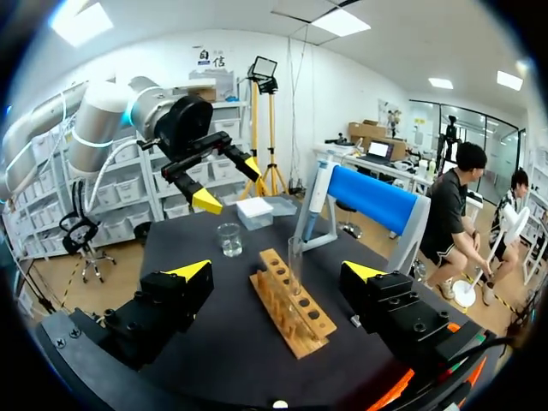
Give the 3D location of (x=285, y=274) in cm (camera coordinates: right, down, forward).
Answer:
(1.6, 14.9, 33.8)

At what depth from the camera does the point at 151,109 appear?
220 millimetres

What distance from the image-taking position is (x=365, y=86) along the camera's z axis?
9.819 feet

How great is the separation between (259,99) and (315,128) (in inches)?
43.27

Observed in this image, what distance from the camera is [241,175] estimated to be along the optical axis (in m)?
2.036

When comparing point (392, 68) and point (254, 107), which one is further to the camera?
point (392, 68)

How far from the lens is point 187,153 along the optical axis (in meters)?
0.240

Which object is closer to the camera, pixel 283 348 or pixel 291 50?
pixel 283 348

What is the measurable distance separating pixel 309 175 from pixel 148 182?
2444 mm

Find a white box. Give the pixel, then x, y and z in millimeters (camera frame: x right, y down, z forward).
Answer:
(254, 211), at (-80, 43, 631)

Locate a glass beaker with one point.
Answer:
(229, 239)

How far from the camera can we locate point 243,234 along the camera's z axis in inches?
24.43

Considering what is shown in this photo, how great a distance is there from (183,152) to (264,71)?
1.745 metres

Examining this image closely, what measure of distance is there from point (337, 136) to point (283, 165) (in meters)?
1.246

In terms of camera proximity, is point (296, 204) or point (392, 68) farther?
point (392, 68)

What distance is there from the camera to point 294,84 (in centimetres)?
235.9

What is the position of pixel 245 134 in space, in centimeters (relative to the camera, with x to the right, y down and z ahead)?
(-39.7, -80.2, 211.8)

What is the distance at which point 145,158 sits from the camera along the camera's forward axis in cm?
142.2

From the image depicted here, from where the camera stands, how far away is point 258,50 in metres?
1.930
